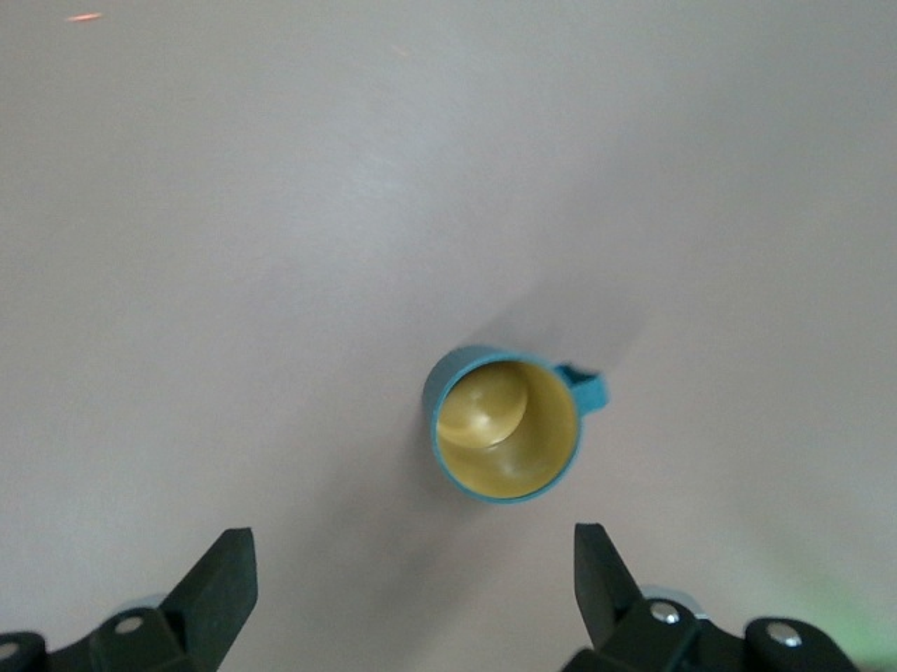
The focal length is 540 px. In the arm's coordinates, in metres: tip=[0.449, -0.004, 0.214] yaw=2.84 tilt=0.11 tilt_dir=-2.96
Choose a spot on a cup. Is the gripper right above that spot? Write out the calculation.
Cup: at (502, 409)
Spot straight below the gripper: (404, 405)
Error right in the image ~ 0.069 m
Error up in the image ~ -0.005 m
Image right, in the arm's axes = (cos(yaw), sin(yaw)) = (cos(2.84), sin(2.84)) = (-0.955, 0.297)
Image up, in the arm's axes = (-sin(yaw), cos(yaw)) = (-0.297, -0.955)
Move = error right * image right + error up * image up = 0.069 * (-0.955, 0.297) + (-0.005) * (-0.297, -0.955) = (-0.064, 0.025) m
New position = tip + move = (0.449, -0.004) + (-0.064, 0.025) = (0.385, 0.021) m
Distance to move = sqrt((-0.064)**2 + 0.025**2) = 0.069 m
Lined up (within 0.02 m)? 0.069 >= 0.02, so no
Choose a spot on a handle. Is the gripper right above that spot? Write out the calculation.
Handle: at (586, 385)
Spot straight below the gripper: (404, 405)
Error right in the image ~ 0.119 m
Error up in the image ~ 0.015 m
Image right, in the arm's axes = (cos(yaw), sin(yaw)) = (cos(2.84), sin(2.84)) = (-0.955, 0.297)
Image up, in the arm's axes = (-sin(yaw), cos(yaw)) = (-0.297, -0.955)
Move = error right * image right + error up * image up = 0.119 * (-0.955, 0.297) + 0.015 * (-0.297, -0.955) = (-0.118, 0.021) m
New position = tip + move = (0.449, -0.004) + (-0.118, 0.021) = (0.331, 0.017) m
Distance to move = sqrt((-0.118)**2 + 0.021**2) = 0.120 m
Lined up (within 0.02 m)? 0.120 >= 0.02, so no
